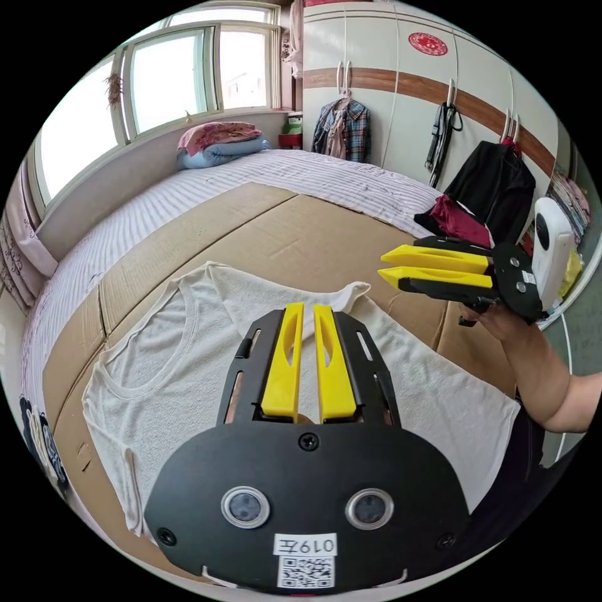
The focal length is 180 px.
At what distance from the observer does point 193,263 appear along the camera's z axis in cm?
45.6

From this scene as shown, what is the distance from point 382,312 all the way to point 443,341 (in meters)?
0.164

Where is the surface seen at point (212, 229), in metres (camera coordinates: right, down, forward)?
(-0.320, -0.272, 0.548)

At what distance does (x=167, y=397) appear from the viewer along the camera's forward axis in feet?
0.825

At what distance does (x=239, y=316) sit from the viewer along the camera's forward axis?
346mm

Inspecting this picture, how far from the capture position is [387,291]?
389mm

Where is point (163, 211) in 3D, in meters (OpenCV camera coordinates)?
(-0.800, -0.541, 0.741)

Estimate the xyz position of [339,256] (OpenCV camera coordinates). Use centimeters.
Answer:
(9.8, -13.1, 45.6)

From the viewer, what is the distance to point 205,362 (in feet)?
0.972

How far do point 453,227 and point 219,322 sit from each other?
971 millimetres

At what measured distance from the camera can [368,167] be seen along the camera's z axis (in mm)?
1098

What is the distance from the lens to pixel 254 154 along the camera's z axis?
137.2cm

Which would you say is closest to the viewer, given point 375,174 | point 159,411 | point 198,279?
point 159,411

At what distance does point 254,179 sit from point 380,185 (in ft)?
2.560

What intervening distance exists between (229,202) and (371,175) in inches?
38.06

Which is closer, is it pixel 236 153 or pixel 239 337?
pixel 239 337

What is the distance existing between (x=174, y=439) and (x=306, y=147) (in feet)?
10.684

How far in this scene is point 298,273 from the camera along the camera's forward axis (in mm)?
424

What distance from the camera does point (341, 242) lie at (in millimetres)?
490

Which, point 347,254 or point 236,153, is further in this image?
point 236,153

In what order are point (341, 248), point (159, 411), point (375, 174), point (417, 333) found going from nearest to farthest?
point (159, 411), point (417, 333), point (341, 248), point (375, 174)

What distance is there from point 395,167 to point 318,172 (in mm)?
1480
